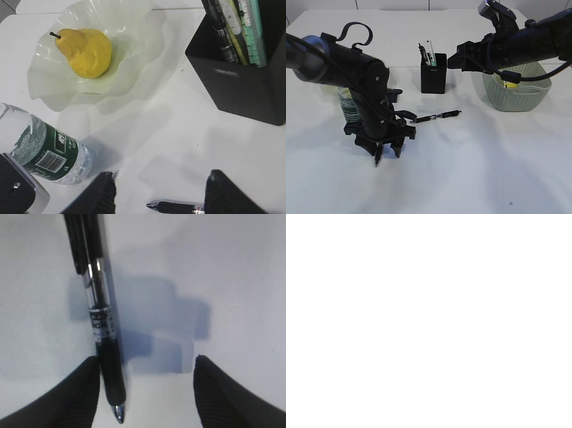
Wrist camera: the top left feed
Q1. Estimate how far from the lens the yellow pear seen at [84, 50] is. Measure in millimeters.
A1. 410

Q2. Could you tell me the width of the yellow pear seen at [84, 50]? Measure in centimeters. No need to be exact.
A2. 7

